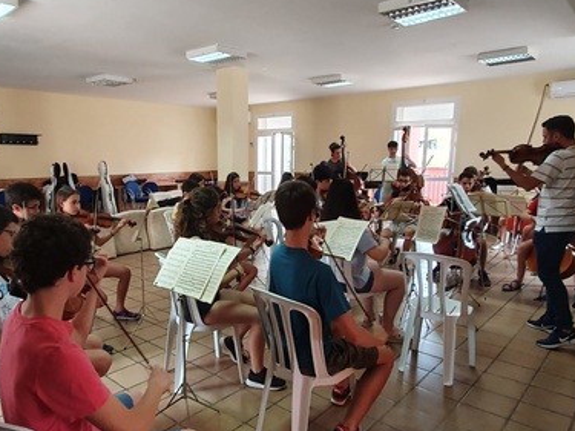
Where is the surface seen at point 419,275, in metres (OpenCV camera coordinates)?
(0.76, 0.36, 2.67)

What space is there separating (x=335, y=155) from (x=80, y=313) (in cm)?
474

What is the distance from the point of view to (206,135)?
11.1 m

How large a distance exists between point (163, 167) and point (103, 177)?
2938 mm

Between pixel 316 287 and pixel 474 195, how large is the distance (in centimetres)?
308

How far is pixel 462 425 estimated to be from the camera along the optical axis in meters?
2.21

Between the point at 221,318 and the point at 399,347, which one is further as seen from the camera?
the point at 399,347

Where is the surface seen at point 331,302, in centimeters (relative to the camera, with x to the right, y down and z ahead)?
(16, 34, 171)

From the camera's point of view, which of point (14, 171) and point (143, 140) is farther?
point (143, 140)

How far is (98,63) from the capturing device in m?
5.47

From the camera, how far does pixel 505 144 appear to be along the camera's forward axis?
294 inches

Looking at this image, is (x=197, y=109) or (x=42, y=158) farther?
(x=197, y=109)

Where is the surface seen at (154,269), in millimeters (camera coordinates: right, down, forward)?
(-1544, 620, 4804)

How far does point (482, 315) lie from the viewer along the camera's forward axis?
376cm

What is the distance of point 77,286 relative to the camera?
43.3 inches

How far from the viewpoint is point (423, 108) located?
8.24 meters

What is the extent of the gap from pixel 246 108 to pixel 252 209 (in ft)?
4.57

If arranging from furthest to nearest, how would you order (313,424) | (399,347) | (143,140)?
(143,140) > (399,347) > (313,424)

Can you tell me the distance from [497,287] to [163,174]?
7.72 metres

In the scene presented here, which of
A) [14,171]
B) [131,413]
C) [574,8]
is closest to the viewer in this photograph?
[131,413]

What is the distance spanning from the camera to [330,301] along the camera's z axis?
171cm

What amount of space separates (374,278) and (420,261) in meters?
0.34

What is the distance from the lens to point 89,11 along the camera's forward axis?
3482mm
